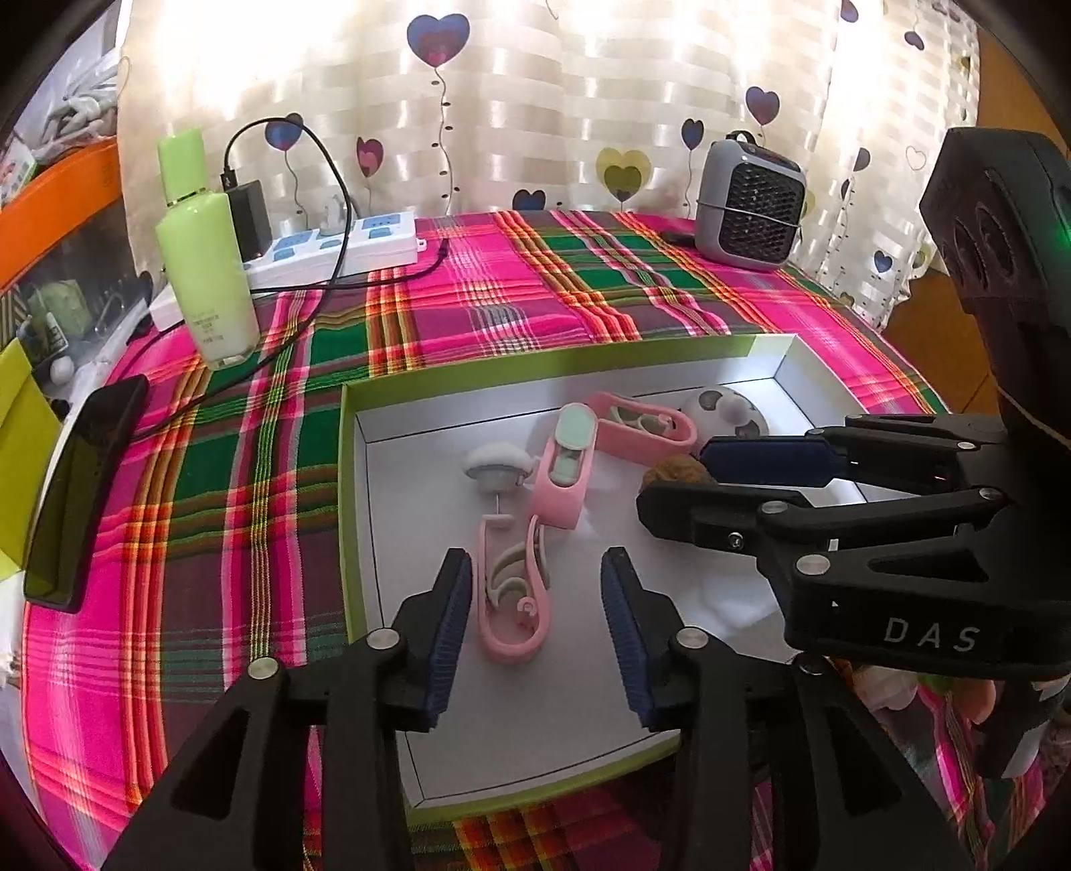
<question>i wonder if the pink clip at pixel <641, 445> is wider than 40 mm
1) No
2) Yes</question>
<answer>1</answer>
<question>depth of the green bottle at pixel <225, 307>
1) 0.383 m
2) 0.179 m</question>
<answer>2</answer>
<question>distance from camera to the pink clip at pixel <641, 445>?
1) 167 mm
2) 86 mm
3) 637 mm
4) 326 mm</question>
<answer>1</answer>
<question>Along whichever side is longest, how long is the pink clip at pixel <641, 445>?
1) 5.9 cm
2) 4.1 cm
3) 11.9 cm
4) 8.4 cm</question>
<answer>2</answer>
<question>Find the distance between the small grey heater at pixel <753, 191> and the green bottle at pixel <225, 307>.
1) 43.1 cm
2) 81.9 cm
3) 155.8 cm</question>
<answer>1</answer>
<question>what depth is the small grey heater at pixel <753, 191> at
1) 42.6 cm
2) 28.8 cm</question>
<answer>2</answer>
